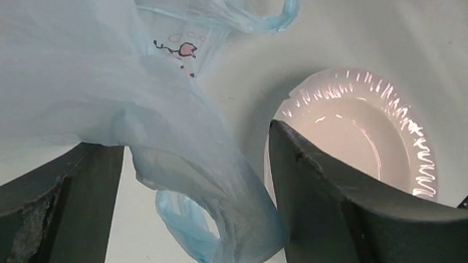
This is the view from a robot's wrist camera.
Q1. left/right distance from the fingertips to the plate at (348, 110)
A1. 16.0 cm right

Q2. Tell me the distance from the camera to the plate.
A2. Roughly 41.5 cm

